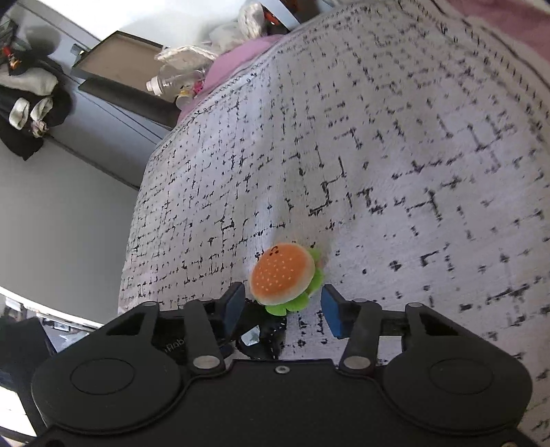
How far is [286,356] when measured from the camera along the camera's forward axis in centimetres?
18.0

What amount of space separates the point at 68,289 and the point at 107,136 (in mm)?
829

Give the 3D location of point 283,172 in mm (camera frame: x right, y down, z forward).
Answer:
(1, -54, 251)

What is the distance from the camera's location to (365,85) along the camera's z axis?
228 millimetres

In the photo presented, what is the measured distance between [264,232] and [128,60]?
0.88 metres

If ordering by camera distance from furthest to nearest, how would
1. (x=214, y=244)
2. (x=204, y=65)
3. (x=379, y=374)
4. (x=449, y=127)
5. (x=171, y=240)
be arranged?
(x=204, y=65) > (x=171, y=240) > (x=214, y=244) > (x=449, y=127) > (x=379, y=374)

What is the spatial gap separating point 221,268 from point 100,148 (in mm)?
1413

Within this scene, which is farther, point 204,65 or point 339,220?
point 204,65

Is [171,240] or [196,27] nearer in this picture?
[171,240]

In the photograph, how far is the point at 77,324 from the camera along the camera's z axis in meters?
1.05

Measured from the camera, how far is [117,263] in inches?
48.30

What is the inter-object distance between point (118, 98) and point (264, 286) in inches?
30.19

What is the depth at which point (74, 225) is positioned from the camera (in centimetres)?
105.7

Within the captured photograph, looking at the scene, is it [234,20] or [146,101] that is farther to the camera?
[234,20]

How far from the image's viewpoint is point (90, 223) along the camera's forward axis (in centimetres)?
115.1

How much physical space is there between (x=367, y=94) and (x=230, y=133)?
0.23 m

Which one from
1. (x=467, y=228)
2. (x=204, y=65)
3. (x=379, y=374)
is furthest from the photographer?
(x=204, y=65)

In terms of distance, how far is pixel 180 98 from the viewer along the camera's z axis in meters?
0.68

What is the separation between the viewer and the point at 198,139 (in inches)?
17.31

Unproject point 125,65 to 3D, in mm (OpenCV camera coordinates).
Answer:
(-531, -546, 617)

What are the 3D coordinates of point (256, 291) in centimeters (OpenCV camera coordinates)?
(-1.8, 4.5, 17.7)

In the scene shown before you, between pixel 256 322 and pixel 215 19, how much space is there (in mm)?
1000

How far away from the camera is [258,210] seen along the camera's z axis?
0.26m
